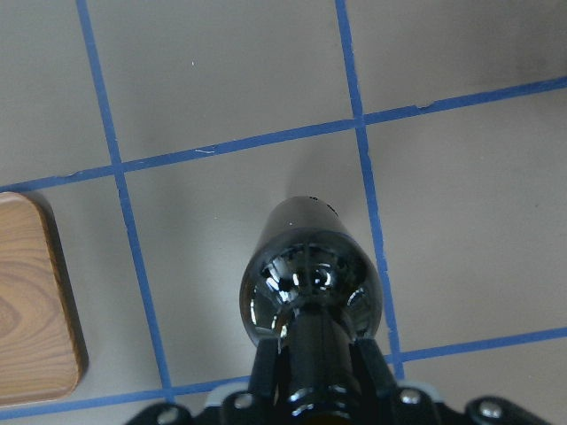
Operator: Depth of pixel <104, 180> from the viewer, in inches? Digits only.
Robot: 16.4
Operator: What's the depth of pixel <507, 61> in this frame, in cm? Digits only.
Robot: 38.0
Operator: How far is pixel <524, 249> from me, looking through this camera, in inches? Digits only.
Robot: 15.7
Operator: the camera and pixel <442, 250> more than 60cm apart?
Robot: no
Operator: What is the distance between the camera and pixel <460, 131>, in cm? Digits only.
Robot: 39.0
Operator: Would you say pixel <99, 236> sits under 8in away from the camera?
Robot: no
